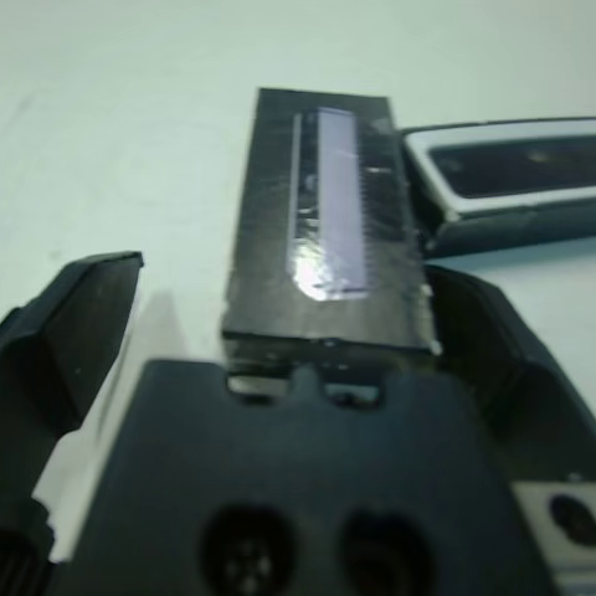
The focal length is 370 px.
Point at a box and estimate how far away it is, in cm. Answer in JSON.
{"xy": [325, 267], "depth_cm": 10.0}
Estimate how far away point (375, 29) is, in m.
0.251
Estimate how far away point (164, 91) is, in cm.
20.0
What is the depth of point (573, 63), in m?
0.241
